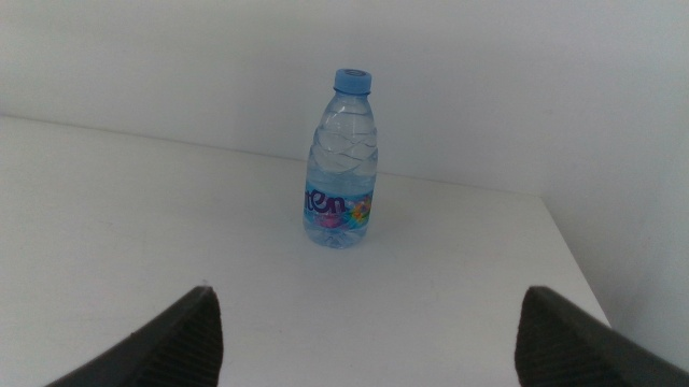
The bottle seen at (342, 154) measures 2.4 inches across.
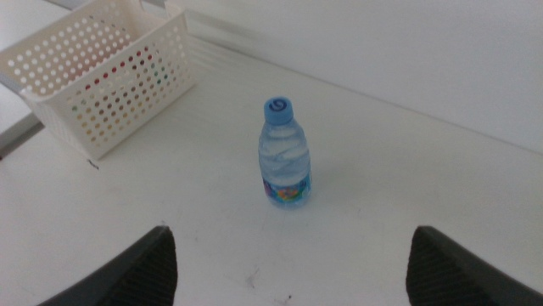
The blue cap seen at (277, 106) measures 1.2 inches across.
